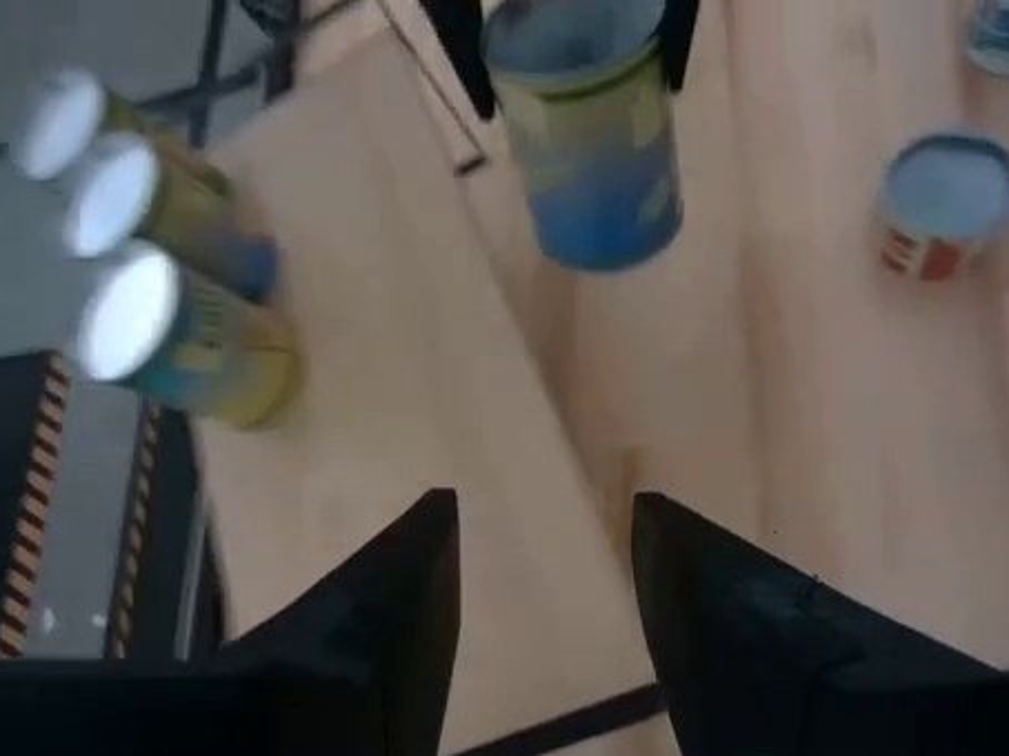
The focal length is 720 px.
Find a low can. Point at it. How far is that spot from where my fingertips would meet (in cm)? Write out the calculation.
Where the fingertips would meet: at (560, 533), depth ≈ 11.0 cm
Low can: at (950, 178), depth ≈ 38.8 cm
Ahead = object depth - fingertip depth = 38.8 - 11.0 = 27.8 cm
Right of the fingertips ≈ 23.8 cm
Down from the fingertips ≈ -14.3 cm
Straight-line distance = √(ahead² + right² + down²) = √(27.8² + 23.8² + (-14.3)²) = 39.3 cm
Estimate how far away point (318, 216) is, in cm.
42.0
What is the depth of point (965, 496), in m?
0.392
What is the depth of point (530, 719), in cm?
30.1
